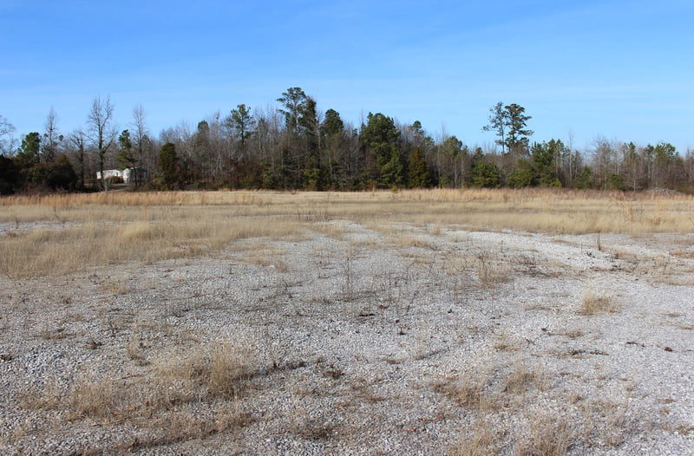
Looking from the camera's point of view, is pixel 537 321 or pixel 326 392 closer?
pixel 326 392

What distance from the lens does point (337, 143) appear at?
192ft

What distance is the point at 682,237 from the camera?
14328mm

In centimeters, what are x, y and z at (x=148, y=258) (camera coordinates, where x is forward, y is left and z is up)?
(998, 402, -63)

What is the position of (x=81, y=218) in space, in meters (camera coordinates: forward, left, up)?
(18.84, 10.16, 0.38)

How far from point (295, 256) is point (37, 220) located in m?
13.1

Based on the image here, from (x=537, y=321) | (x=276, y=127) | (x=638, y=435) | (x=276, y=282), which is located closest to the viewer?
(x=638, y=435)

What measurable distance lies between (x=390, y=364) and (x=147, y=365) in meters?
2.15

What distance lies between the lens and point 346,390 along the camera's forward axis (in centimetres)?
389

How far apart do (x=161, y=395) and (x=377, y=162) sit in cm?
5676

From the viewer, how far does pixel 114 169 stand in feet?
240

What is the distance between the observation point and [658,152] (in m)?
63.2

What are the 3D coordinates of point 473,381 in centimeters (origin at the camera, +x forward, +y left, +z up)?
(402, -103, -125)

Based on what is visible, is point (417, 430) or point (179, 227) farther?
point (179, 227)

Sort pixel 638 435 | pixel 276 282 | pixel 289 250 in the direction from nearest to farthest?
pixel 638 435 → pixel 276 282 → pixel 289 250

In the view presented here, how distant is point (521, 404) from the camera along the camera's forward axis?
3609 mm

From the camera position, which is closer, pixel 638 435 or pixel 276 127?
pixel 638 435

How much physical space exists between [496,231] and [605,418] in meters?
12.8

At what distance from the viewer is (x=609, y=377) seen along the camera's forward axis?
161 inches

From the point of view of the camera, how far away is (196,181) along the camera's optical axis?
5547cm

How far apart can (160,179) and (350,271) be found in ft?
161

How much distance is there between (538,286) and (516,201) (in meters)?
24.6

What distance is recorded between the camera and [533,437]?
124 inches
